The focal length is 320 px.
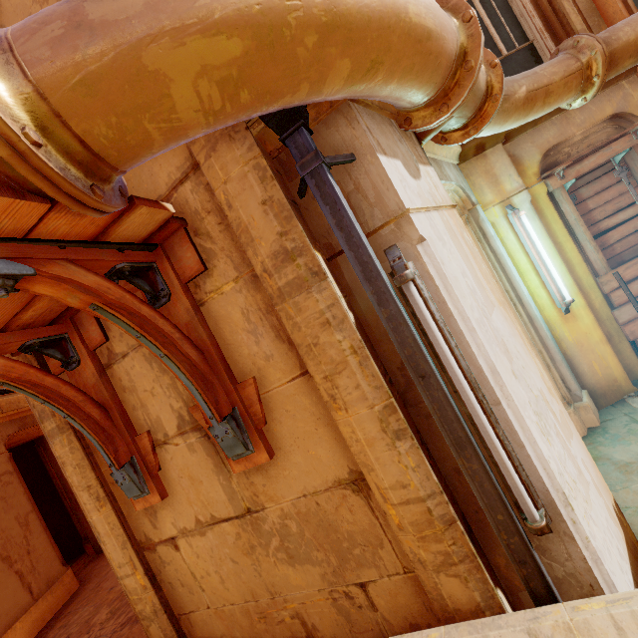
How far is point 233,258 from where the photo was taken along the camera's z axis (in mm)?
1913

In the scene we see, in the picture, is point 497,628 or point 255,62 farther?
point 497,628

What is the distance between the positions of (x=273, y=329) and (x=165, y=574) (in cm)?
229

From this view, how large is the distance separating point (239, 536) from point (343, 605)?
80 centimetres

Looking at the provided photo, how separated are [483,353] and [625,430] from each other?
11.6 feet

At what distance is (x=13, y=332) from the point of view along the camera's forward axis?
6.87 feet

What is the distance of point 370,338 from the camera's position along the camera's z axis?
6.52 ft

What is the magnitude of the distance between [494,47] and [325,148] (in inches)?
216

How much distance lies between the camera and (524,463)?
5.92ft

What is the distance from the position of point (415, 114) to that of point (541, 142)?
12.2 ft

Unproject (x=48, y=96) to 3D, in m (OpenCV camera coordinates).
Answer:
(-0.89, -0.74, 1.05)

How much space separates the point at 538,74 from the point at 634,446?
4222mm

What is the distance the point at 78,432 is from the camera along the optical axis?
259 cm

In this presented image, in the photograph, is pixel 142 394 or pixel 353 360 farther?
pixel 142 394

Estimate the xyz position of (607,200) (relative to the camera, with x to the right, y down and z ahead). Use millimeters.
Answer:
(4322, -1769, 4777)

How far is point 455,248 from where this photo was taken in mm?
2143

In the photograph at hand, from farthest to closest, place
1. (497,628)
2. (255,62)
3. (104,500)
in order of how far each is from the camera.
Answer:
(104,500) > (497,628) > (255,62)

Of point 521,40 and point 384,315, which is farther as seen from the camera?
point 521,40

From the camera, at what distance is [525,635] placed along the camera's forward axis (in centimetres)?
141

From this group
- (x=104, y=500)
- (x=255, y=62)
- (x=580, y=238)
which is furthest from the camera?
(x=580, y=238)

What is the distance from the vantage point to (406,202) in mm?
1837

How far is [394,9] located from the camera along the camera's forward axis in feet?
4.73

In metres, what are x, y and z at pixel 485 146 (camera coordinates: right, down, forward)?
(2.29, -2.37, 4.38)
